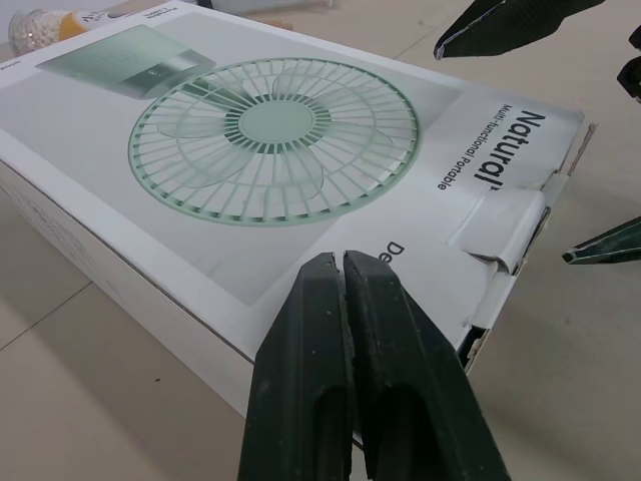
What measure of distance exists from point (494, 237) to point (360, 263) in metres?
0.044

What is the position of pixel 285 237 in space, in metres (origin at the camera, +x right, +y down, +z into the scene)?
(-0.010, 0.000, 0.114)

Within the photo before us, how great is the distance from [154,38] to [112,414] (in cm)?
18.5

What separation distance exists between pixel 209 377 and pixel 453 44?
0.149m

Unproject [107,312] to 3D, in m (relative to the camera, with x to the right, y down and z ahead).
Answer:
(-0.105, 0.037, 0.191)

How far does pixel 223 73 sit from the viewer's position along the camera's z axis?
0.179 meters

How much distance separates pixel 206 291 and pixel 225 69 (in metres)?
0.122

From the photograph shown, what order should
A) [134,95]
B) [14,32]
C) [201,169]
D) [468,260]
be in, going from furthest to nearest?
[14,32], [134,95], [201,169], [468,260]

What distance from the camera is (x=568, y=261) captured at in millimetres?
109

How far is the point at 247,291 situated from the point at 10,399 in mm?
140

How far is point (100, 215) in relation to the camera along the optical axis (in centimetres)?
12.3

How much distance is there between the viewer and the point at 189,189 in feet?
0.424

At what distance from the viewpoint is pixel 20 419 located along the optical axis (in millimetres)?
159

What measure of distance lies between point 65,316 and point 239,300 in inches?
5.50

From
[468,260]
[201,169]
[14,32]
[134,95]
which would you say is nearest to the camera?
[468,260]

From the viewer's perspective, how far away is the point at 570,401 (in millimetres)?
156

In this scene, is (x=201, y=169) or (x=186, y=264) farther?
(x=201, y=169)

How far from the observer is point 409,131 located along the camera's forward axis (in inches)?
5.83

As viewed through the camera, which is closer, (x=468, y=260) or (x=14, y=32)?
(x=468, y=260)

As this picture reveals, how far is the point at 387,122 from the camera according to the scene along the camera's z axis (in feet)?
0.498

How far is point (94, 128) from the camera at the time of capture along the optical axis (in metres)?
0.153

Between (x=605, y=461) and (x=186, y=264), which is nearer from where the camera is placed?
(x=186, y=264)

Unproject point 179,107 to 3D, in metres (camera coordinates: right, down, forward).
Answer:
(-0.059, -0.054, 0.161)
